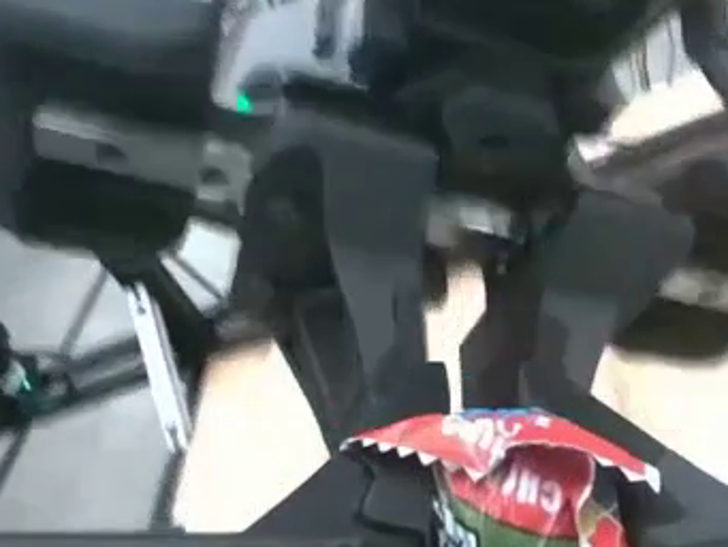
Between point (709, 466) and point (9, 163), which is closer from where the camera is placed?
point (9, 163)

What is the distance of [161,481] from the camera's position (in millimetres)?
615

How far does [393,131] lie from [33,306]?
3.368 metres

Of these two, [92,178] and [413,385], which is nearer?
[413,385]

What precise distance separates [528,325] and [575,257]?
17 millimetres

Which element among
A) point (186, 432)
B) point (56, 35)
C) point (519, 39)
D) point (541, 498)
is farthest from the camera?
point (186, 432)

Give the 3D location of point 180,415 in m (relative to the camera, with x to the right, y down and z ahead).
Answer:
(-0.168, 0.131, 0.652)

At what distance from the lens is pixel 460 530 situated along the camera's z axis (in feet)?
0.218

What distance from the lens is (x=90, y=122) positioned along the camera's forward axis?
0.135 metres

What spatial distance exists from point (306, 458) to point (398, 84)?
459mm

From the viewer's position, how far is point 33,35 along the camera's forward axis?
0.118 m

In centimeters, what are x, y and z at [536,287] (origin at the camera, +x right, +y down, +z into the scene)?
(3.6, 0.3, 14.1)

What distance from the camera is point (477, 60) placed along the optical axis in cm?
14.5

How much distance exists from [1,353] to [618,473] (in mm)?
809

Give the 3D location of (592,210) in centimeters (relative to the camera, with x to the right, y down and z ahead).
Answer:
(4.6, -1.3, 13.7)

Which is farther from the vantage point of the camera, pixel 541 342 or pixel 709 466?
pixel 709 466

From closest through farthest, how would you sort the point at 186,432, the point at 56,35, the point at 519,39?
the point at 56,35 < the point at 519,39 < the point at 186,432

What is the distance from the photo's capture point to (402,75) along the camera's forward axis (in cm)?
14.5

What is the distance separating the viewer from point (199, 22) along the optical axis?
0.419 feet

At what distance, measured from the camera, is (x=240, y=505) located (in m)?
0.554

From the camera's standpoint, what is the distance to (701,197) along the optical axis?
15.5 centimetres

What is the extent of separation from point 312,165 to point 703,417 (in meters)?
0.393

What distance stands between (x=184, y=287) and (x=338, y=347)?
22.90 inches
